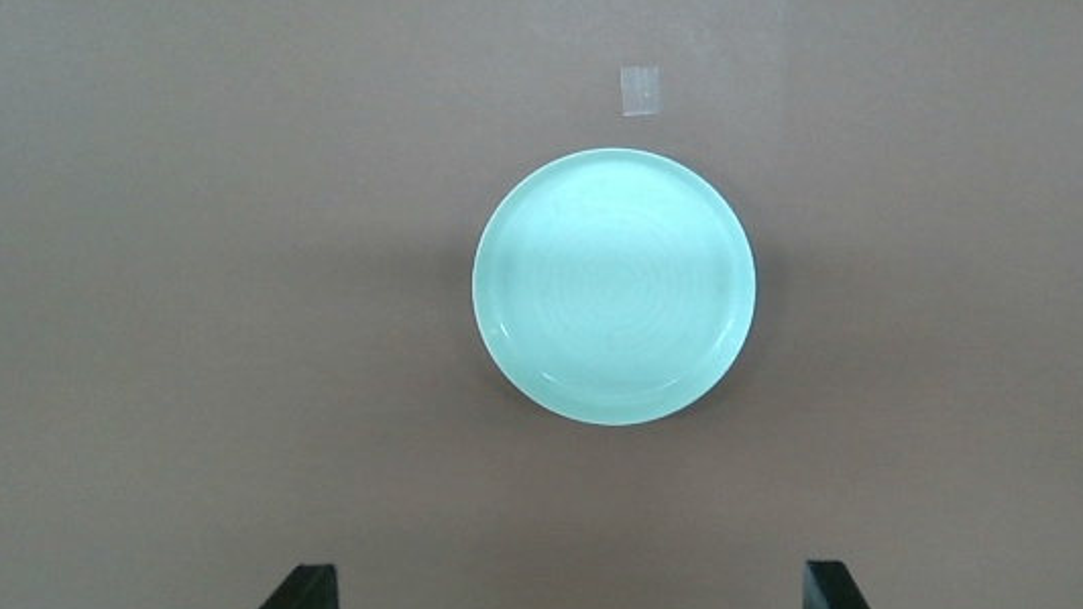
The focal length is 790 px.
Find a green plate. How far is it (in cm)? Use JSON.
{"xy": [611, 261], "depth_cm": 52.4}
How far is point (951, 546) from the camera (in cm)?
56.3
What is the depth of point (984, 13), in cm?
49.4
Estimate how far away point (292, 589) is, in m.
0.138
